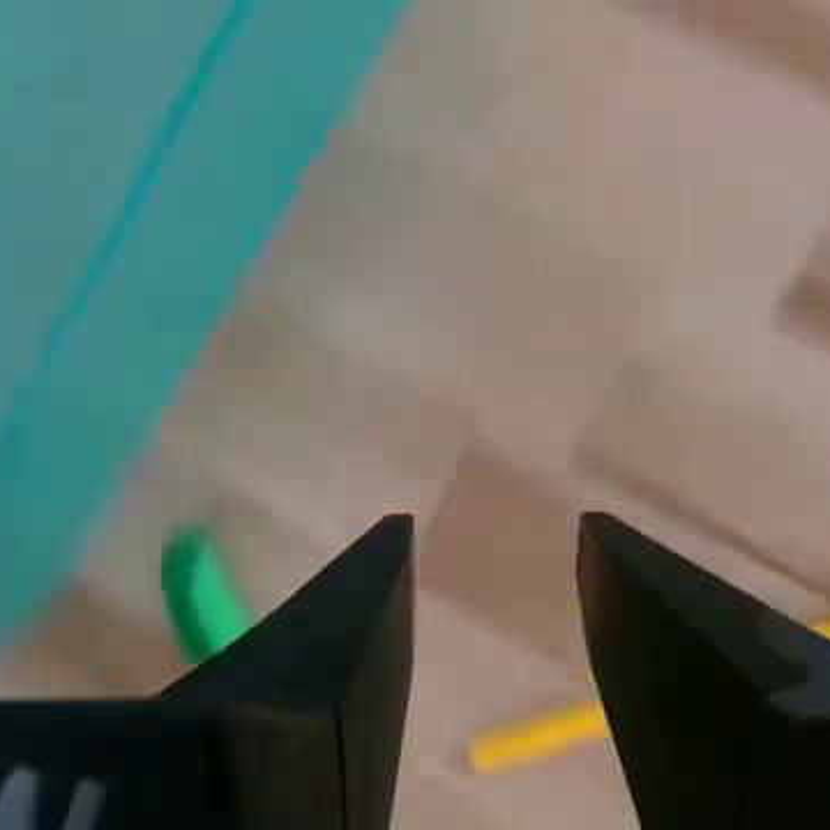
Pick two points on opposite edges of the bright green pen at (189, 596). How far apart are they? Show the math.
Actual size ≈ 1.7 cm
Edge pixels: (167, 608), (229, 576)
Apparent size = √((229 - 167)² + (608 - 576)²) = 70 px
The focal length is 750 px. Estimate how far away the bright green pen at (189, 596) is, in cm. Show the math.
Distance from the camera = focal length × actual size / apparent size = 750 × 1.7 / 70 = 18.2 cm
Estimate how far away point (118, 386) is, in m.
0.189
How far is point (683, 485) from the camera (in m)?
0.167
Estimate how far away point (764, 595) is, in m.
0.167
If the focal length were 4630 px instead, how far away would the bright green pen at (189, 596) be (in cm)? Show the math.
Distance from the camera = focal length × actual size / apparent size = 4630 × 1.7 / 70 = 112.4 cm
